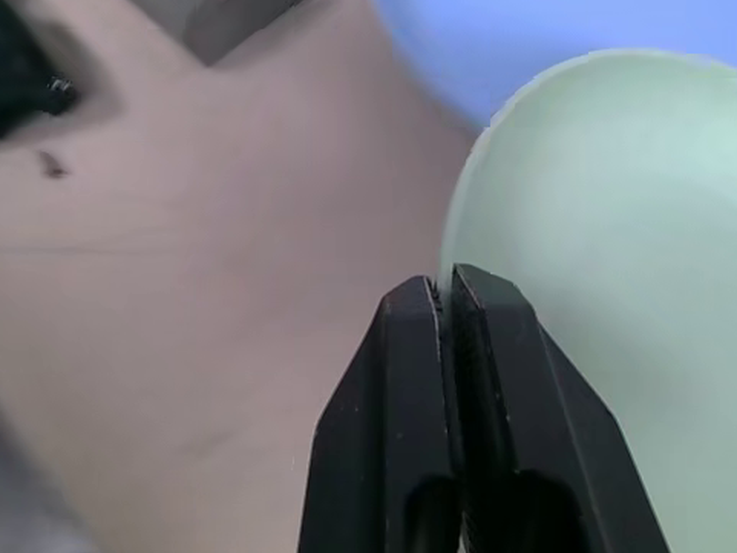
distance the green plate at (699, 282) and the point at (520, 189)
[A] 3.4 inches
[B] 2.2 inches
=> [B] 2.2 inches
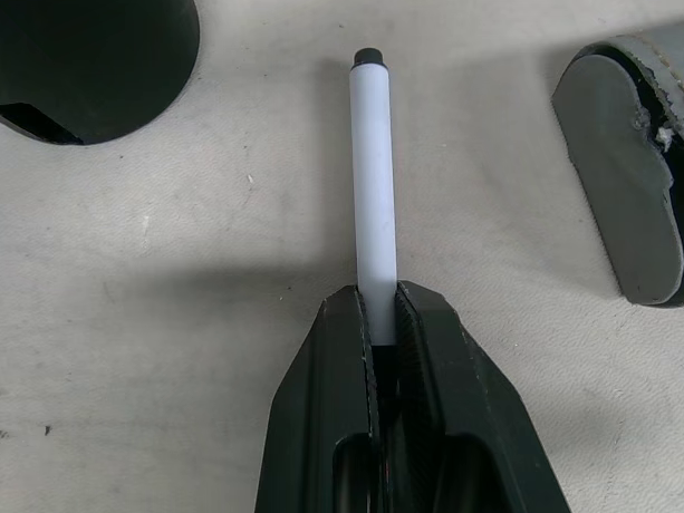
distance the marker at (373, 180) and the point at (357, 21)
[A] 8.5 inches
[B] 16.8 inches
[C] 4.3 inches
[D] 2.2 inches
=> [D] 2.2 inches
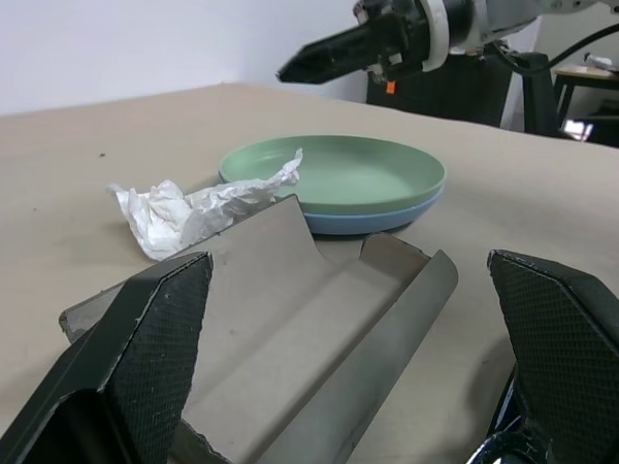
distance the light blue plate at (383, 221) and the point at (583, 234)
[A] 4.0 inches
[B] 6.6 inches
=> [B] 6.6 inches
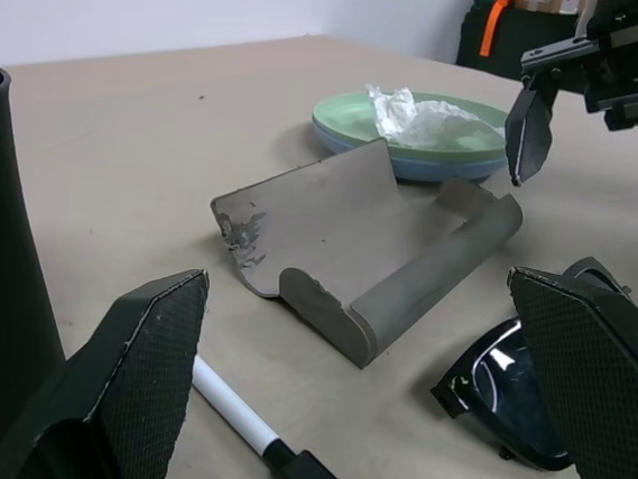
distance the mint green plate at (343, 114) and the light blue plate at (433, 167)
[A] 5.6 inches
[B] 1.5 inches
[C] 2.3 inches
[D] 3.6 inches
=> [A] 5.6 inches
